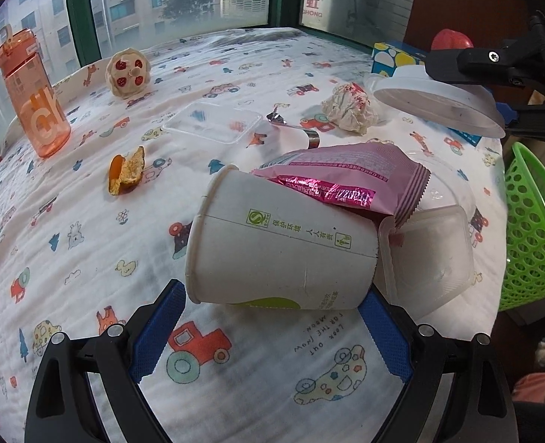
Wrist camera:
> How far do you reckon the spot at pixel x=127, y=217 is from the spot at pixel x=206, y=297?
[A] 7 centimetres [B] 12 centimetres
B
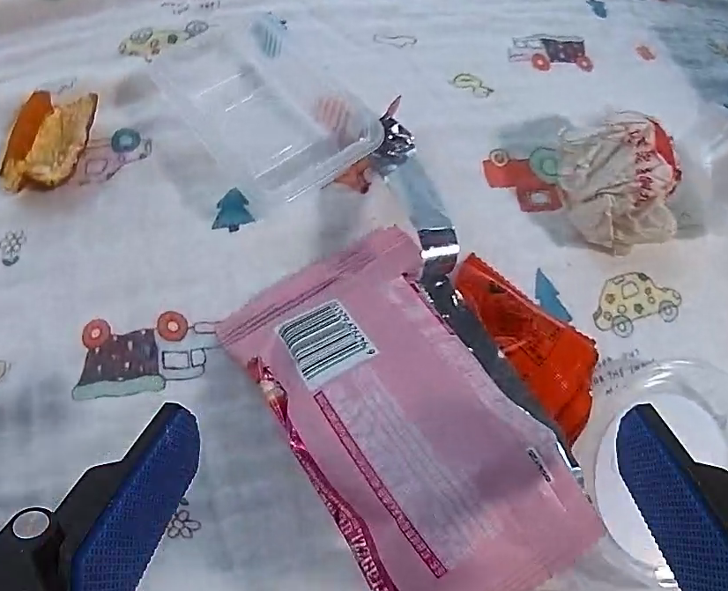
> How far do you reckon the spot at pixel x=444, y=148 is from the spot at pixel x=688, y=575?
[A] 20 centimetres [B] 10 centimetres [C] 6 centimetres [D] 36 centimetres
A
